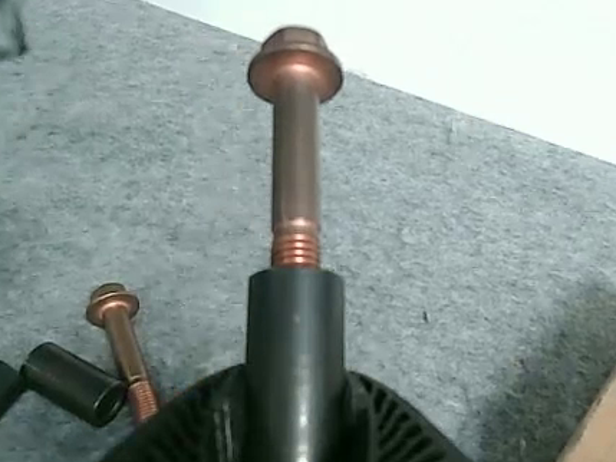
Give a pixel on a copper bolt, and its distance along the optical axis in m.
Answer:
[293, 148], 0.136 m

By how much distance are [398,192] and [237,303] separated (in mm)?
130

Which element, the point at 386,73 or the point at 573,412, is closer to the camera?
the point at 573,412

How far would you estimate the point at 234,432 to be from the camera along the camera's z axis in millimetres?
109

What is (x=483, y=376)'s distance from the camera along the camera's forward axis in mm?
266

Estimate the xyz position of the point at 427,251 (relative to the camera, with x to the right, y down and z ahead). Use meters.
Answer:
(0.061, 0.011, 0.327)

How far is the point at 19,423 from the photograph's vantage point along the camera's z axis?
0.733 ft

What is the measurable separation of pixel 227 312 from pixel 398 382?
3.07 inches

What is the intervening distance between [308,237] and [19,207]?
0.746 ft

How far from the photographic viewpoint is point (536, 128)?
441mm

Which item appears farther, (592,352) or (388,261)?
(388,261)

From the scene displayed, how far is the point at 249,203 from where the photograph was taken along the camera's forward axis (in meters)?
0.340

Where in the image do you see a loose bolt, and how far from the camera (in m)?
[121,343], 0.244 m

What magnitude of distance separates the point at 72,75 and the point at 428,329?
0.281 metres

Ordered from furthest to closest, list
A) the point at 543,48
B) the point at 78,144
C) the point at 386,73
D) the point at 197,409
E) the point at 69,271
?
the point at 386,73, the point at 543,48, the point at 78,144, the point at 69,271, the point at 197,409

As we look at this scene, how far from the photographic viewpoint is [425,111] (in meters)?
0.448

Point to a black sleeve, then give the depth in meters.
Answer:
[293, 365], 0.117 meters

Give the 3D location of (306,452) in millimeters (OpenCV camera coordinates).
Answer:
(0, 39, 112)

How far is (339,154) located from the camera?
0.390 metres

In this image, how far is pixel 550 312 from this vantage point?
304 millimetres
